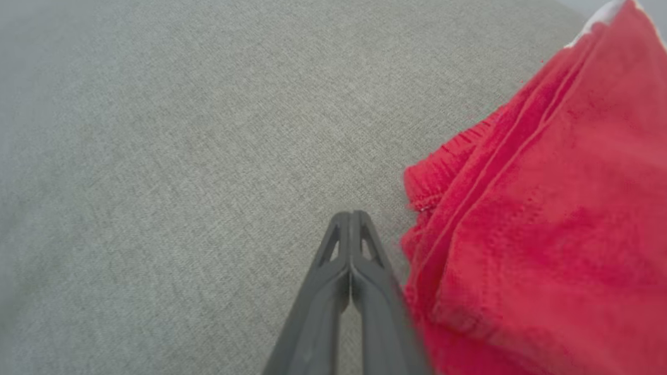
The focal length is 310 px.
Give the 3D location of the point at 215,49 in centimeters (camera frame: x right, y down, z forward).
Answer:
(-8.1, -9.4, 22.6)

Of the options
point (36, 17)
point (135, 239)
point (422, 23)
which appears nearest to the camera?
point (135, 239)

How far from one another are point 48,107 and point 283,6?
7.29 inches

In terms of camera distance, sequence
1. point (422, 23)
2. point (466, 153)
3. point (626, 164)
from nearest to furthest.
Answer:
point (626, 164)
point (466, 153)
point (422, 23)

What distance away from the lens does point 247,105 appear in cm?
19.3

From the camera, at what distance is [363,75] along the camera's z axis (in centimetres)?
19.2

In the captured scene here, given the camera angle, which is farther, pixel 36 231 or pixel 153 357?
pixel 36 231

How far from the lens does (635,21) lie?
104 millimetres

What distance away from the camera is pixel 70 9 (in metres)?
0.305

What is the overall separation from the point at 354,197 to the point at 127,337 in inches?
4.89

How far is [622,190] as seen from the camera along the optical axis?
90 mm

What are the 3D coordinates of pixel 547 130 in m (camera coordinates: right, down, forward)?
(0.070, -0.019, 0.096)

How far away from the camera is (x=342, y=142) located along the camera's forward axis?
0.168 meters

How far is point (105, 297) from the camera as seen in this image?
0.155 m

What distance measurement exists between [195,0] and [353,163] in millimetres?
210

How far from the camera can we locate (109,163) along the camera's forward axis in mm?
194

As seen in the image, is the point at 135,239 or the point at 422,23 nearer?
the point at 135,239

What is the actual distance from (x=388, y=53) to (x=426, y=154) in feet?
0.265

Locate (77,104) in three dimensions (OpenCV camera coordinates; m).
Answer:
(-0.178, -0.057, 0.229)

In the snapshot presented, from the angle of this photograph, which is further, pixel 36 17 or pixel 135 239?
pixel 36 17

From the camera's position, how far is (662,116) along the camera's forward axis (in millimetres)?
98

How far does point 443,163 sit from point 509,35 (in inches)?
5.44

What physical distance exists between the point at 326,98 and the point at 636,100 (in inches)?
5.62
